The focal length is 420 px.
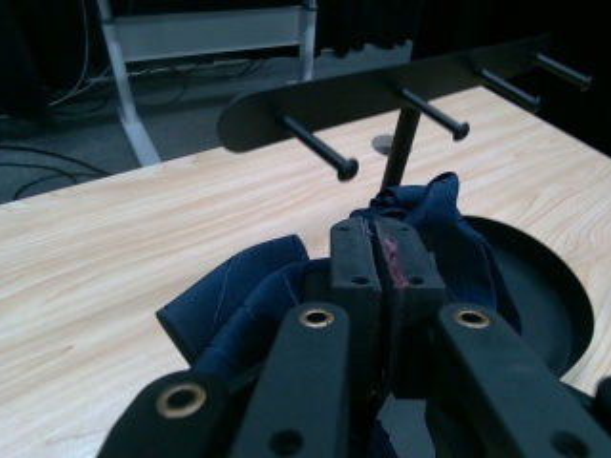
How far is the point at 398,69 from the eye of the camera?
0.184 metres

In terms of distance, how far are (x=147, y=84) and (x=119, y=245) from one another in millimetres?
1727

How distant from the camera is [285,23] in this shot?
1677 mm

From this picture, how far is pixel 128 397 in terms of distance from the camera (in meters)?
0.269

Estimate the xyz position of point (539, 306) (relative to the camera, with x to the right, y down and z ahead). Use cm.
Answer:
(19.6, 6.5, 33.5)

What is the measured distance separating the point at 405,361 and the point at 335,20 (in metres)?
2.391

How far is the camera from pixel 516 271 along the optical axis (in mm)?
361

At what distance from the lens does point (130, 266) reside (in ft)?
1.127

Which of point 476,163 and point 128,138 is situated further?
point 128,138

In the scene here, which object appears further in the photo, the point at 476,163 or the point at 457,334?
the point at 476,163

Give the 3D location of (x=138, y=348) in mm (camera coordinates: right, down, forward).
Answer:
(-115, 83, 293)

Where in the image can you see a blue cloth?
(249, 294)

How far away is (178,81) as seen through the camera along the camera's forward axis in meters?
1.910

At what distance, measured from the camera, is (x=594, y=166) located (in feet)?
1.641

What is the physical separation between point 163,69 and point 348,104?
2.026m

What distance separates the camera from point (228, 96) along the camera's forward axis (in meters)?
1.844

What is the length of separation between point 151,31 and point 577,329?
5.181 feet

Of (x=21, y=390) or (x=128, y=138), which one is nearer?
(x=21, y=390)
